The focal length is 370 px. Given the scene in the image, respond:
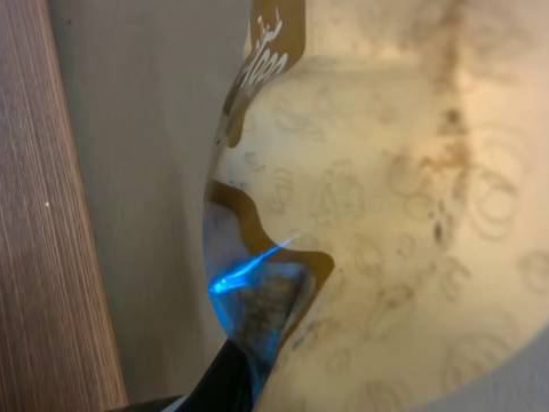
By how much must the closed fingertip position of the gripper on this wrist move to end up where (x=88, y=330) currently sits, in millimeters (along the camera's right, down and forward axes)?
(-113, 41, 130)

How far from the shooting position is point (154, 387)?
0.24 m

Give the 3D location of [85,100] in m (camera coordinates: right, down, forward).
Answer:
(-0.138, -0.077, 0.270)

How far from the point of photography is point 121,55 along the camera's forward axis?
0.27 m

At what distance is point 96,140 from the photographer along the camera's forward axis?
265 millimetres

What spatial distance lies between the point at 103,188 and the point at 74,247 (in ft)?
0.16

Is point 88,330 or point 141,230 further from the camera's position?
point 141,230

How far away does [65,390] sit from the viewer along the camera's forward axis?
19.7 centimetres

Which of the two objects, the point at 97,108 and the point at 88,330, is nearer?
the point at 88,330

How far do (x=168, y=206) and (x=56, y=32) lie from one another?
0.535 ft

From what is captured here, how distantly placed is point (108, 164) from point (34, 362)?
132 millimetres

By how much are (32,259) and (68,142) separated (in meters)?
0.09

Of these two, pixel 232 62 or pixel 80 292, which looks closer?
pixel 80 292

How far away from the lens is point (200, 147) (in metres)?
0.25

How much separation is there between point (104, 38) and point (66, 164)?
0.10m

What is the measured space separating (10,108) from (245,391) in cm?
22.5

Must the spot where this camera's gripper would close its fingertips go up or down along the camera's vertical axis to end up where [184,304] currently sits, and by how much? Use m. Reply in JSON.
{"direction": "down", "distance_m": 0.030}

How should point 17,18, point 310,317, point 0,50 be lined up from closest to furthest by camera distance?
point 310,317
point 0,50
point 17,18

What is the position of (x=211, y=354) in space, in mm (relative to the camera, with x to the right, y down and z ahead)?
(-40, 94, 236)

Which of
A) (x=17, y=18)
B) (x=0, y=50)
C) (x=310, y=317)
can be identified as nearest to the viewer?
(x=310, y=317)

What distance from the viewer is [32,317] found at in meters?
0.19

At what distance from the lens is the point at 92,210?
0.849 ft

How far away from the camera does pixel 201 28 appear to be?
0.26 m

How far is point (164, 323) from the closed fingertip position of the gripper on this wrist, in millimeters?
171

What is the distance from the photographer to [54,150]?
239mm

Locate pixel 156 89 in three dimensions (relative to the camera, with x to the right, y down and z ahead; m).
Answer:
(-0.083, -0.081, 0.259)

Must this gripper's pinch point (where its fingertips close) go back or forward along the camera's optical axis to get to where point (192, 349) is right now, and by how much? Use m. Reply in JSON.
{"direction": "forward", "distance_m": 0.144}
